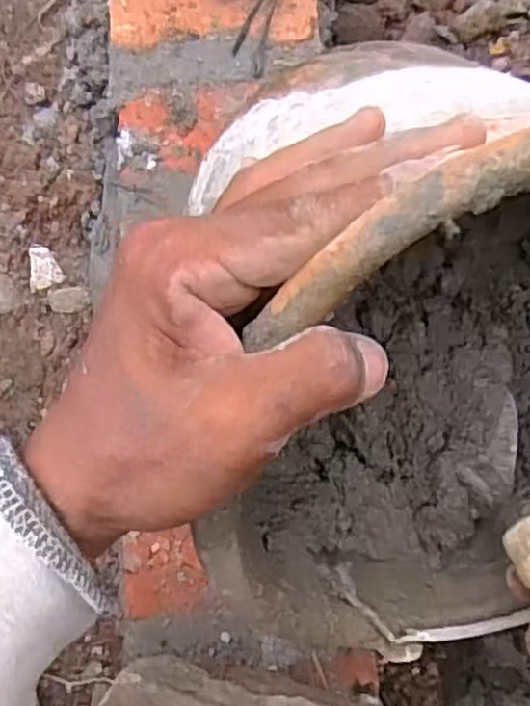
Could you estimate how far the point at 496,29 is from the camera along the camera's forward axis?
0.529 metres

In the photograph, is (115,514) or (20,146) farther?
(20,146)

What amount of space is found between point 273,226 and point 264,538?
0.171 m

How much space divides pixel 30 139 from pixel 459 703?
1.737 ft

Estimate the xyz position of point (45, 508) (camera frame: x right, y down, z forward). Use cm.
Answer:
(-6.1, 4.3, 19.5)

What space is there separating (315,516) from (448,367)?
10.7 centimetres

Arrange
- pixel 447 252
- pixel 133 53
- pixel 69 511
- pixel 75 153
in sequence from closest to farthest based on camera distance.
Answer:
1. pixel 69 511
2. pixel 447 252
3. pixel 133 53
4. pixel 75 153

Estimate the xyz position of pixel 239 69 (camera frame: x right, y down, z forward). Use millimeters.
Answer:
(-18, -201, 498)

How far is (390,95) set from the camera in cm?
26.8

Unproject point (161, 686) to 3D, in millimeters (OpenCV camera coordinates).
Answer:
(-55, 176, 378)

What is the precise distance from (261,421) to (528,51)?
1.511 ft

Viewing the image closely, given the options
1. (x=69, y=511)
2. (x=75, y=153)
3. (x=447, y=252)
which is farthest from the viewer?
(x=75, y=153)

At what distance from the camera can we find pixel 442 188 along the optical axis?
185 millimetres

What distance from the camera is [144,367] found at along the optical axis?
0.618 ft

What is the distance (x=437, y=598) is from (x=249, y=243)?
0.841ft

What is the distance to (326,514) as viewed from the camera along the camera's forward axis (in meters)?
0.342

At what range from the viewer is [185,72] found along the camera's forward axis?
19.47 inches

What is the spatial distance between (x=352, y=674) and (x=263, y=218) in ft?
1.180

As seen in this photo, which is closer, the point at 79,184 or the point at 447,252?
the point at 447,252

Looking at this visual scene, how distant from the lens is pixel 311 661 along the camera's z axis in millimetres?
451

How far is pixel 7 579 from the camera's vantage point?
19.3cm

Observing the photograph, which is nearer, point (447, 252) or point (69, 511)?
point (69, 511)

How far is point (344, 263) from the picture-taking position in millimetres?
190
